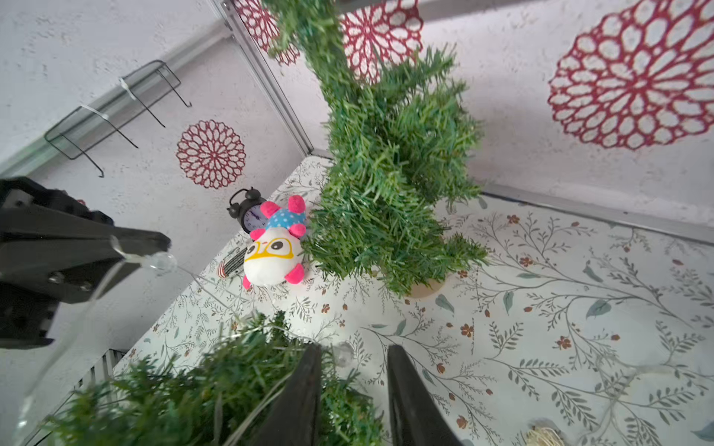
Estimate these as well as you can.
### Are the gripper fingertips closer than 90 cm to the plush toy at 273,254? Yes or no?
Yes.

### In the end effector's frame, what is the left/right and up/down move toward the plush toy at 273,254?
Left by 16.0 cm, down by 18.9 cm.

